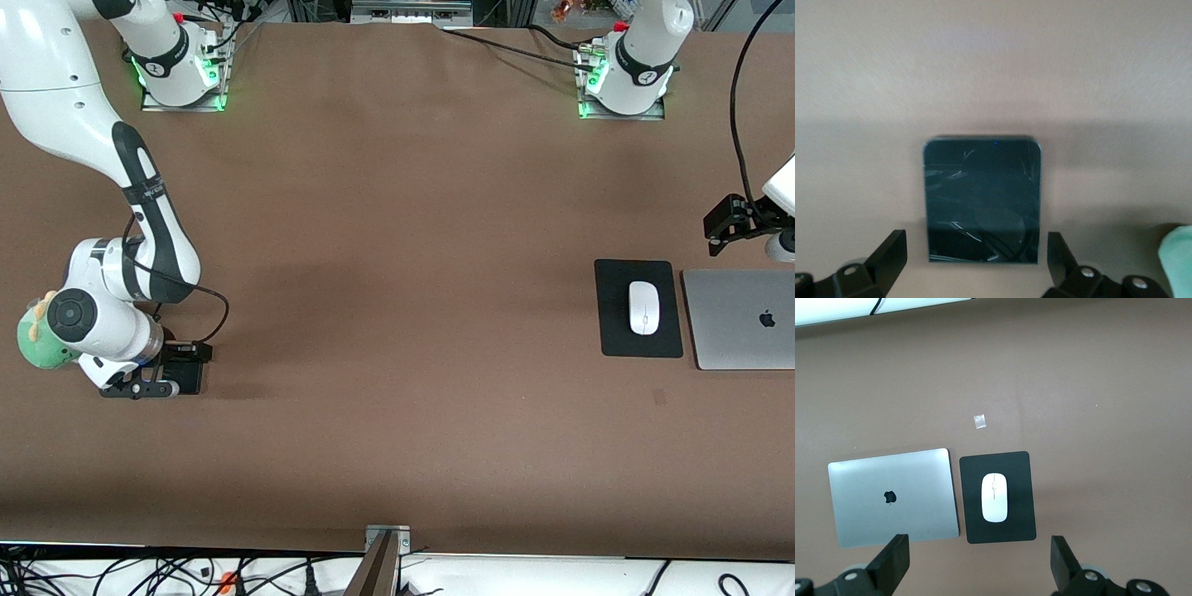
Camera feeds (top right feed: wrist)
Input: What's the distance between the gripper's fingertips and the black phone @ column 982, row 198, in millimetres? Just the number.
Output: 28
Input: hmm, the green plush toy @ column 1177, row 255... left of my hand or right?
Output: right
